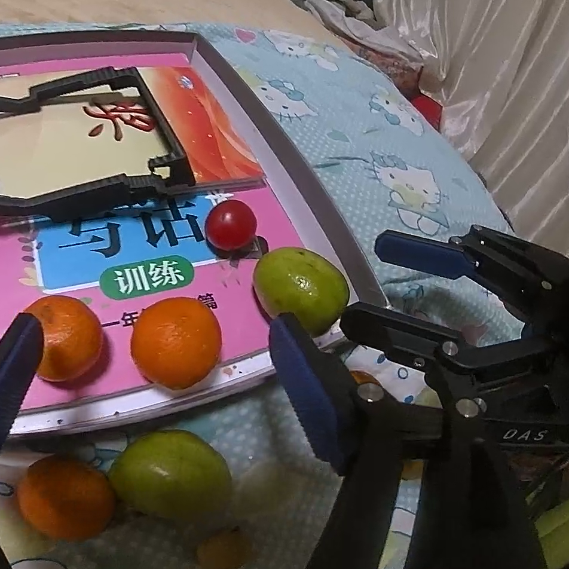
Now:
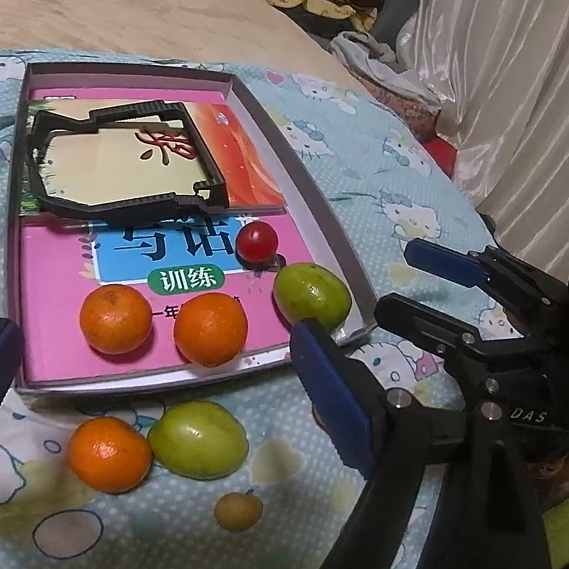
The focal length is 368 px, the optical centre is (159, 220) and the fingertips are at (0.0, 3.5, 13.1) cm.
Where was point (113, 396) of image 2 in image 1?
[62, 430]
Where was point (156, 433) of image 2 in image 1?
[118, 470]
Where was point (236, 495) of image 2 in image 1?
[221, 534]
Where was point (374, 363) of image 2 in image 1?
[377, 361]
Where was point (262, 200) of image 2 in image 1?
[235, 173]
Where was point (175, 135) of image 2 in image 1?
[130, 105]
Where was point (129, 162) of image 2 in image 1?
[75, 141]
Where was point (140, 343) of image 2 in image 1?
[91, 364]
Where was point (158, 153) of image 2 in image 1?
[109, 128]
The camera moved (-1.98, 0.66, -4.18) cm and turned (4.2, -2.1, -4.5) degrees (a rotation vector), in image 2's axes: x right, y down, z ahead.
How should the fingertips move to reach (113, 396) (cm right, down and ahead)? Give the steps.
Match in image 1: (62, 430)
Lens distortion: too large to triangulate
Depth by eye ≈ 17.7 cm
Right of the camera ≈ -2.4 cm
Down from the camera ≈ 9.3 cm
From the fingertips = (right, down, depth) − fingertips = (-2.4, 9.3, 17.7) − (0.0, 3.5, 13.1) = (-2.4, 5.8, 4.6) cm
Between the fingers? no
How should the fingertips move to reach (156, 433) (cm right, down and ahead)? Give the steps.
Match in image 1: (118, 470)
Lens distortion: too large to triangulate
Depth by eye ≈ 15.7 cm
Right of the camera ≈ -0.1 cm
Down from the camera ≈ 10.3 cm
From the fingertips = (right, down, depth) − fingertips = (-0.1, 10.3, 15.7) − (0.0, 3.5, 13.1) = (-0.1, 6.8, 2.6) cm
Between the fingers? no
